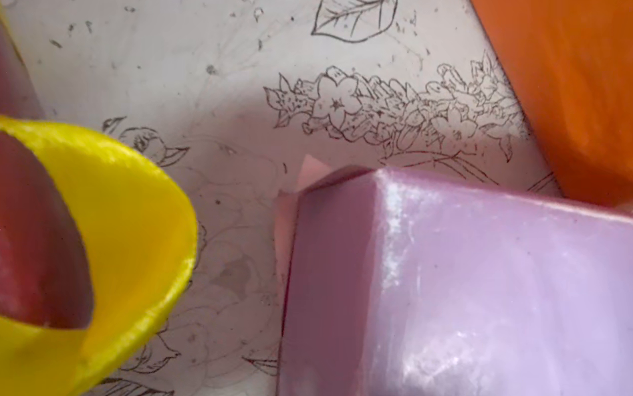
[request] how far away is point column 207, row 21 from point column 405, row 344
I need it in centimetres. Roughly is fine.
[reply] approximately 13 centimetres
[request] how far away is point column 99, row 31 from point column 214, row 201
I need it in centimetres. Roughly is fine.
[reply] approximately 6 centimetres
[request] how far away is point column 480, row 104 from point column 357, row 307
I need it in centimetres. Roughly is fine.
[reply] approximately 13 centimetres
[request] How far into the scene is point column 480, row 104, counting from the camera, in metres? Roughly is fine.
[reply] approximately 0.20 metres
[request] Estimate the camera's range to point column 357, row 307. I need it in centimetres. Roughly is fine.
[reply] approximately 10 centimetres
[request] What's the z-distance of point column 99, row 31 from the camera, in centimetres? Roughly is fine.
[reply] approximately 17 centimetres
